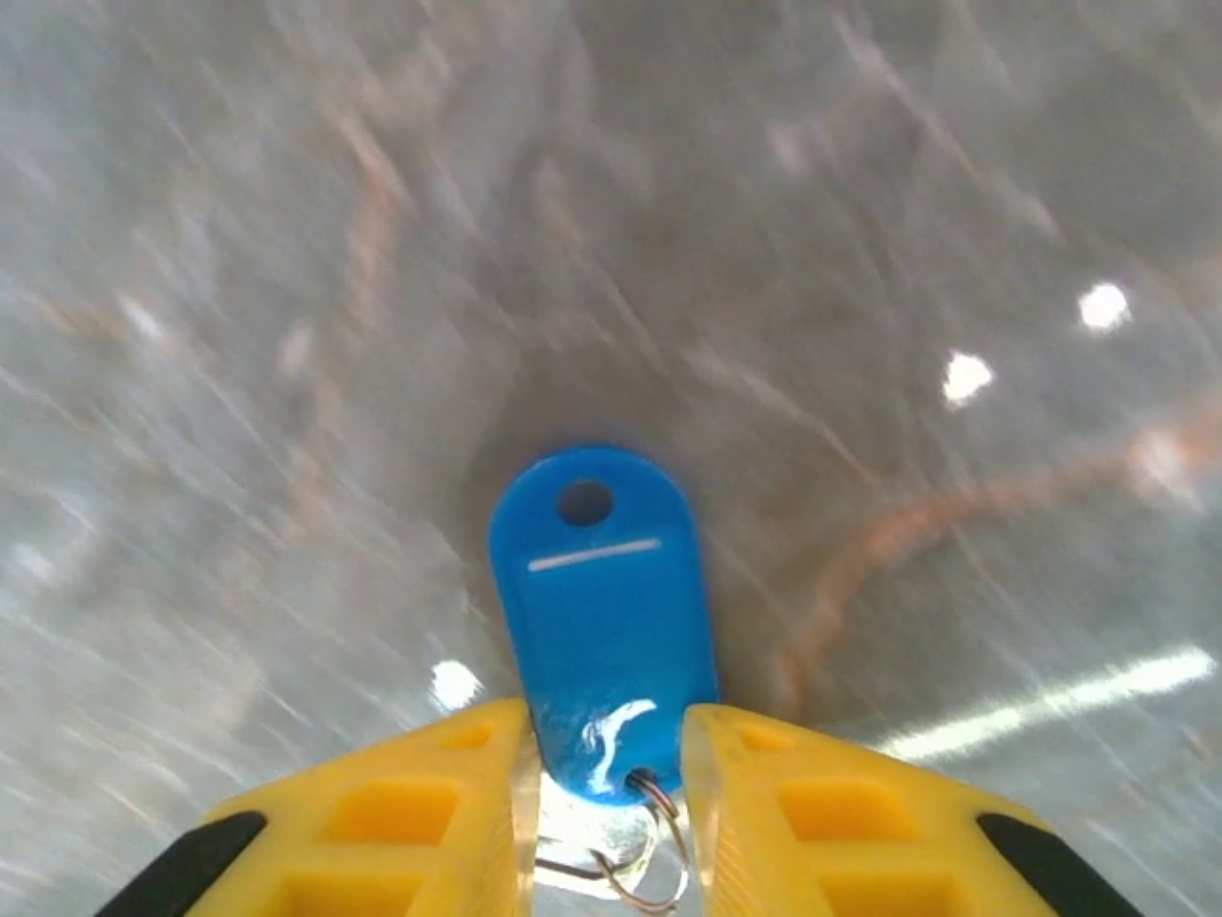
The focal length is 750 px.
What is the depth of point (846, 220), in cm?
6.6
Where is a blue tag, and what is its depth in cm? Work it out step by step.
Location: (592, 539)
Edge pixels: (515, 648), (705, 599)
Size in the image = √((705 − 515)² + (648 − 599)²) = 196 px
Physical size ≈ 2.2 cm
Depth = focal length × physical size / size in the image = 750 × 2.2 / 196 = 8.4 cm
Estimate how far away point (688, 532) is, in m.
0.08
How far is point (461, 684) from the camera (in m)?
0.10
